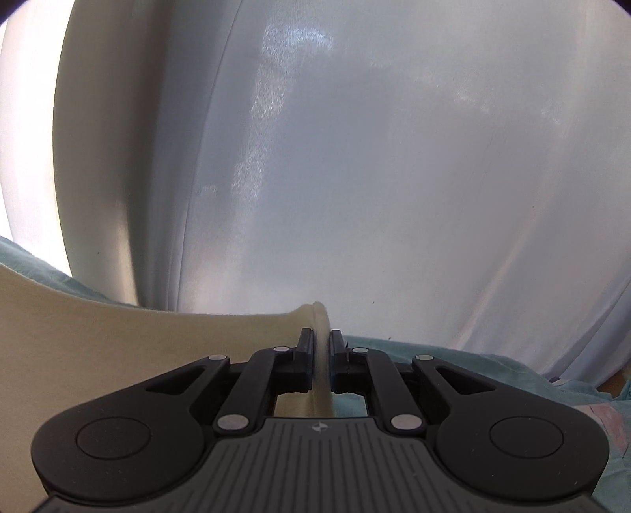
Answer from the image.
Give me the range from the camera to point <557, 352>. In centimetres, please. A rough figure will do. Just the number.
31
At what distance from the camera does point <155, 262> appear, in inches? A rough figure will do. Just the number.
11
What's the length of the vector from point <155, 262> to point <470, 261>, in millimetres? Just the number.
319
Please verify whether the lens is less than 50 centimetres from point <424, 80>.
yes
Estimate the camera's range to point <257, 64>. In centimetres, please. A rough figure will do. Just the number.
18
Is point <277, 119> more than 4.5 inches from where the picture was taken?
yes
